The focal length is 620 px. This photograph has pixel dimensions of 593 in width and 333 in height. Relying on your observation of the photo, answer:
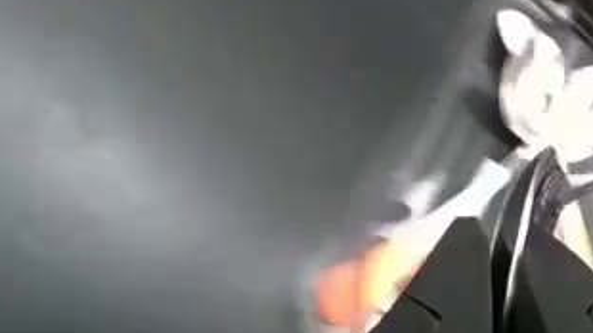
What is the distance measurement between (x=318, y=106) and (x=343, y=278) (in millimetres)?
83

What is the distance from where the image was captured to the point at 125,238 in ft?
0.873

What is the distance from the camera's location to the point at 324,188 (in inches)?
11.58

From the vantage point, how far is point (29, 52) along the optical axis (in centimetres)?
27.3

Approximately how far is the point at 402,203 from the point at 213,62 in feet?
0.358

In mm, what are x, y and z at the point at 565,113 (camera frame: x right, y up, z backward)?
(145, 28, -316)

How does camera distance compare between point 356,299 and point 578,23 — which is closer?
point 356,299

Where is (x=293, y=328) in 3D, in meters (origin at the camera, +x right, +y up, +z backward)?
(0.000, -0.069, -0.275)

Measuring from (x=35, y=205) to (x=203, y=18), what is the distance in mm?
107

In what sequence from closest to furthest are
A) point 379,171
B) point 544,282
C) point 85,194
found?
point 544,282 → point 85,194 → point 379,171

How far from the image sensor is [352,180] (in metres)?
0.299

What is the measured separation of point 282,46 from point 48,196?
0.119 metres

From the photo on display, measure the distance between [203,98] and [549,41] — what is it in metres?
0.186

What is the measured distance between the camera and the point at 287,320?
0.903 feet

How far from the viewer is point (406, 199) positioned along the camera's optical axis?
295 millimetres

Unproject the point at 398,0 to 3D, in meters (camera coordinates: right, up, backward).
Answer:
(0.056, 0.090, -0.331)

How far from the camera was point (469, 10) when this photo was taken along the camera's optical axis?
0.343 meters

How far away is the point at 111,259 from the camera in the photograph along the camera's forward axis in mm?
263

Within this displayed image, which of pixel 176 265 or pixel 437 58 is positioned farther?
pixel 437 58

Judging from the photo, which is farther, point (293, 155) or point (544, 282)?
point (293, 155)

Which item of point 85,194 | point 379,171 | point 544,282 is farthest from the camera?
point 379,171

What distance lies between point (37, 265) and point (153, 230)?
4.2 centimetres

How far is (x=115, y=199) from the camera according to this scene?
268 mm
